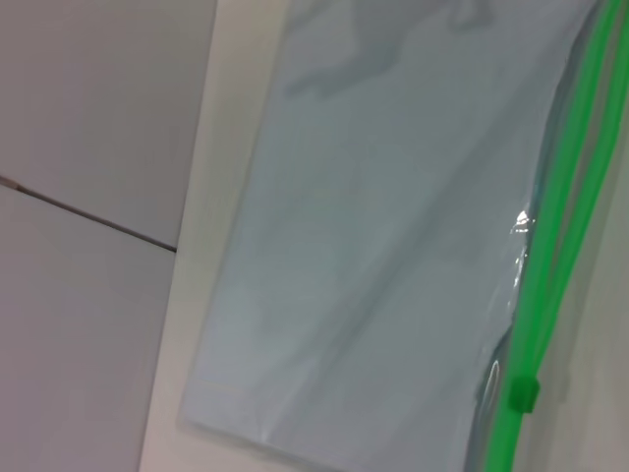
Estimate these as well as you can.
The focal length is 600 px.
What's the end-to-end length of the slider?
Approximately 1.6 centimeters.
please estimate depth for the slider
Approximately 25.4 centimeters.
